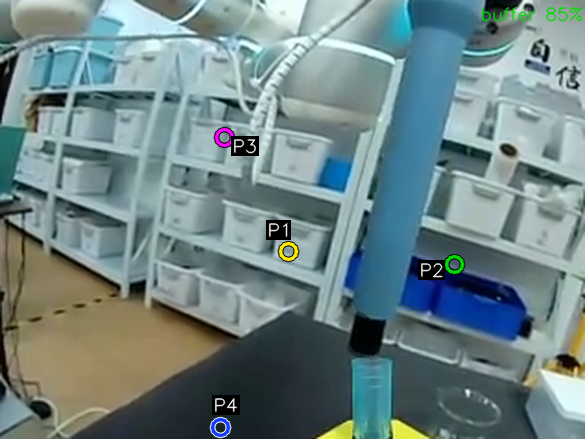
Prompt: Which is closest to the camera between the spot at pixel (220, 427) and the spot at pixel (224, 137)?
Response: spot at pixel (220, 427)

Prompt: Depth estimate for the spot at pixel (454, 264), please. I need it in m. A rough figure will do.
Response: 2.1

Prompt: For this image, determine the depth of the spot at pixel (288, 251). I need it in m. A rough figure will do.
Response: 2.0

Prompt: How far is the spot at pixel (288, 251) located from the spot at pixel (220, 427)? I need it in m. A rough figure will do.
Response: 1.7

